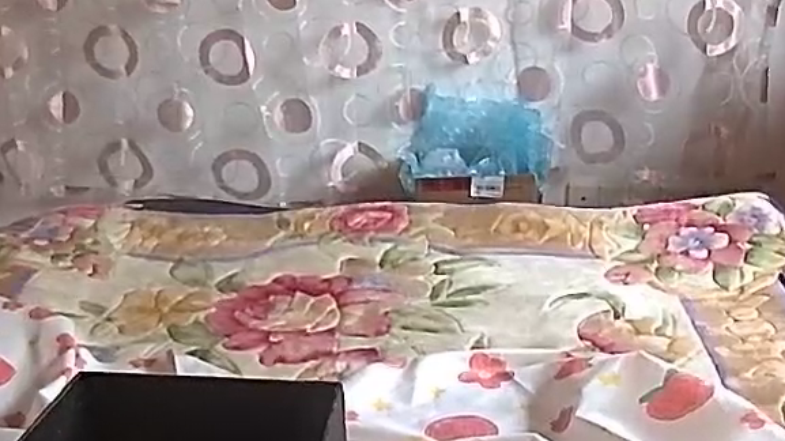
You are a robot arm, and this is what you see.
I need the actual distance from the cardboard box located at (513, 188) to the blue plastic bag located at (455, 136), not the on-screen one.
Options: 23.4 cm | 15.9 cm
23.4 cm
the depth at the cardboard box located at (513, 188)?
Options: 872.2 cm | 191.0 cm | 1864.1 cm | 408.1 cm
191.0 cm
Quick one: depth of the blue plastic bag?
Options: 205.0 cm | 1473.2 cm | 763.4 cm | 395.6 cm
205.0 cm
